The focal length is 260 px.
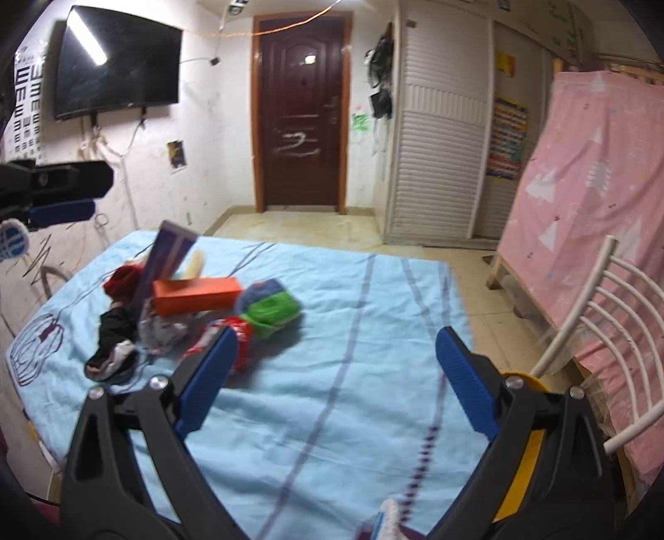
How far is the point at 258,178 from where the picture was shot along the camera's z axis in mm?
2328

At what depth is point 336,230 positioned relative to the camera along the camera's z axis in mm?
2209

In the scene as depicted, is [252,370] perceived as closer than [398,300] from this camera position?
Yes

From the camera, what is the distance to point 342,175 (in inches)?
91.18

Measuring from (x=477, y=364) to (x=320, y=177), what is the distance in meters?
2.46

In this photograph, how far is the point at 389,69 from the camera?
138.0 centimetres

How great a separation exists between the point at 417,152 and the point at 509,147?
33.51 inches

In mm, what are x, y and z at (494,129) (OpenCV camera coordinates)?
(1231, -1030, 1508)

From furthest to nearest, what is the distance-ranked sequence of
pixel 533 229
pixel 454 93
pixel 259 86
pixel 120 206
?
1. pixel 259 86
2. pixel 454 93
3. pixel 533 229
4. pixel 120 206

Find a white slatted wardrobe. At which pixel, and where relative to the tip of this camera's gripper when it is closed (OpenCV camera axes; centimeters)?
[440, 137], offset (73.7, -91.8, 142.6)

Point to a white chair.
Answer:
(587, 293)

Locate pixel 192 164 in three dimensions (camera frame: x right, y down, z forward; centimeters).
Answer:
(-110.7, -75.0, 163.6)

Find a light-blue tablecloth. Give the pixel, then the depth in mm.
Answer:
[332,332], 232 mm

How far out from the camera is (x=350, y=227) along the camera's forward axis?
88.57 inches

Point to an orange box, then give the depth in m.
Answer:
[195, 296], 0.209 m

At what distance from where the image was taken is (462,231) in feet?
6.36

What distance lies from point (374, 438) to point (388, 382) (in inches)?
1.96

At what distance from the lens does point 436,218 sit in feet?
6.20

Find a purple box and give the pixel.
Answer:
(166, 260)

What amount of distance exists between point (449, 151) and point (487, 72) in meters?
0.76

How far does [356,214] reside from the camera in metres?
2.52

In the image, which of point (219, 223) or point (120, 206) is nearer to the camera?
point (120, 206)

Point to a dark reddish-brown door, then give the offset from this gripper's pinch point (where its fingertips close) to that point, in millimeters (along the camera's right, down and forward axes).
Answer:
(302,125), offset (-318, -1308, 1995)
